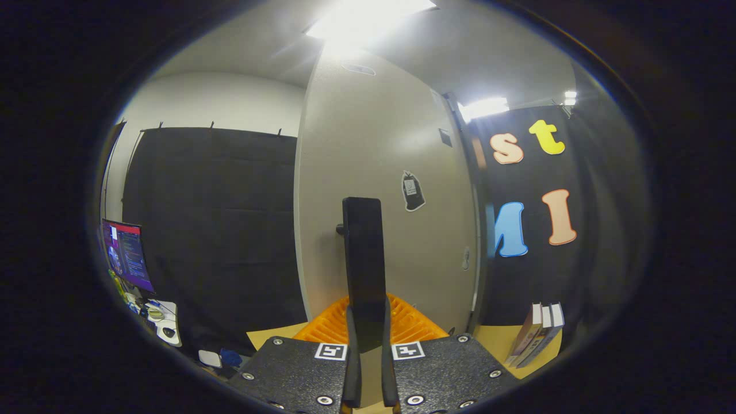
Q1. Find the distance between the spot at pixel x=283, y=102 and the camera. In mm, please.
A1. Somewhere near 1546 mm.

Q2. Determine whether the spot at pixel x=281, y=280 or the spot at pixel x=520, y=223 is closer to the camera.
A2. The spot at pixel x=520, y=223 is the nearer one.

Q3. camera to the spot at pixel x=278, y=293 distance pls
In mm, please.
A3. Depth: 1064 mm.

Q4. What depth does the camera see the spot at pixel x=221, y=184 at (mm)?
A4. Close to 945 mm.

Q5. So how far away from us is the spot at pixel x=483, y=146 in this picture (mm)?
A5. It's about 965 mm away.

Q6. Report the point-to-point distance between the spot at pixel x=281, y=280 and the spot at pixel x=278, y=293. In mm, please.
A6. About 116 mm apart.

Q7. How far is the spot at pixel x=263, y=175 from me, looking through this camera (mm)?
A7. Maybe 1166 mm.

